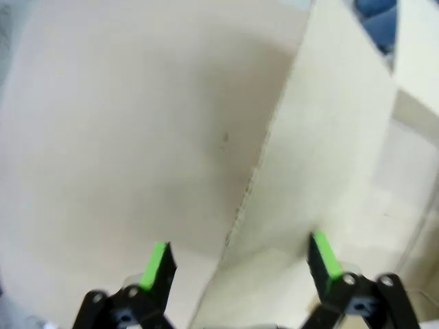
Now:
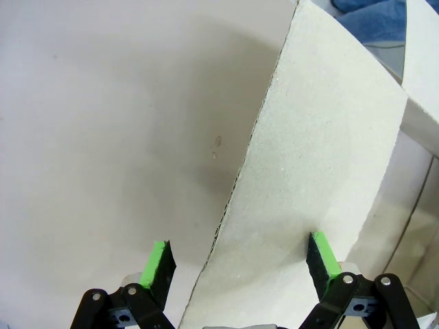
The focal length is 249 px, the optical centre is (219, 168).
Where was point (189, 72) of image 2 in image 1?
[197, 77]
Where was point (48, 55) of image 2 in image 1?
[72, 64]
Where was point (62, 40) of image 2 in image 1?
[84, 51]
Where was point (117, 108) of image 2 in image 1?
[134, 110]
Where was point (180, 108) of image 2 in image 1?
[190, 109]
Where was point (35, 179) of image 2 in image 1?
[59, 173]
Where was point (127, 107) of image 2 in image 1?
[142, 109]
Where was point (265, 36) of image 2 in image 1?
[267, 41]
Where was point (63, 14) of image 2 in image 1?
[84, 27]
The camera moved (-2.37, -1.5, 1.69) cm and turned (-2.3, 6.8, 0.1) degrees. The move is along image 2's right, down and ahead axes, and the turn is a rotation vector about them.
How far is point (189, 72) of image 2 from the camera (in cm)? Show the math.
Same point in image 1: (197, 77)
Lens distortion: too large to triangulate
Estimated depth ≈ 22.1 cm
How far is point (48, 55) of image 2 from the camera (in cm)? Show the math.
Same point in image 1: (72, 64)
Lens distortion: too large to triangulate
Estimated depth ≈ 19.3 cm
